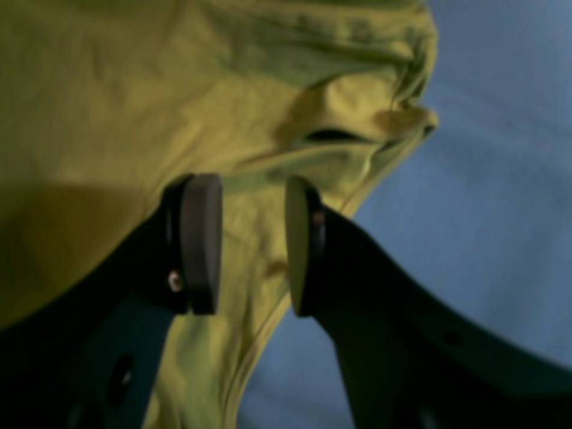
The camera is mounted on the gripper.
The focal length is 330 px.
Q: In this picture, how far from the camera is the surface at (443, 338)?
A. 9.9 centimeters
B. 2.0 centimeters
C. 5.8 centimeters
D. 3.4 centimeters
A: C
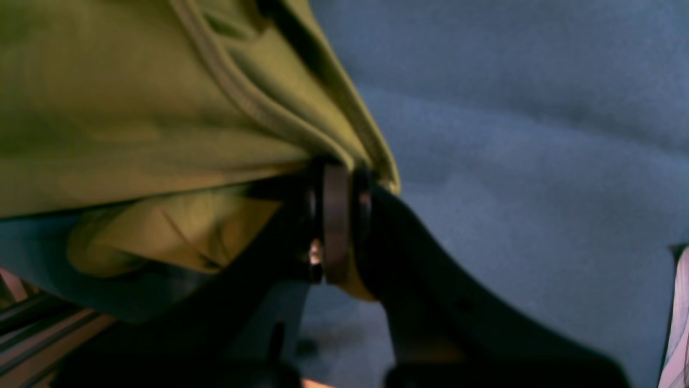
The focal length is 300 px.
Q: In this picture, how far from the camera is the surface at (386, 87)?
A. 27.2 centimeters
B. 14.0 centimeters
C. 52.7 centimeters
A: B
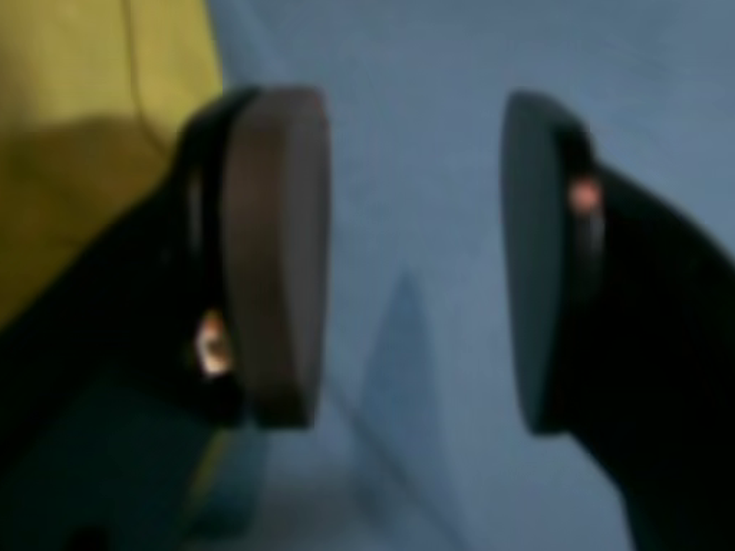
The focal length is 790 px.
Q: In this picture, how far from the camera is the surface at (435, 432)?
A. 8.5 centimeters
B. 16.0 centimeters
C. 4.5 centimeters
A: B
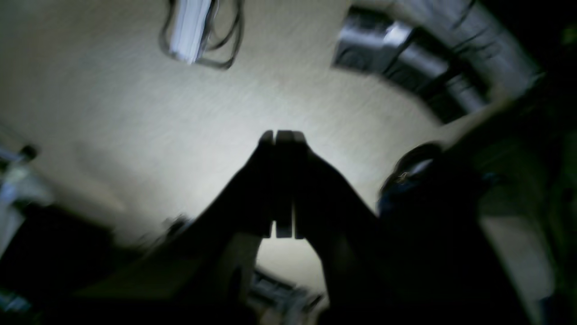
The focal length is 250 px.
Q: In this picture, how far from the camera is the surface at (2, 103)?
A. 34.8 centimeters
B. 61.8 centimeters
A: A
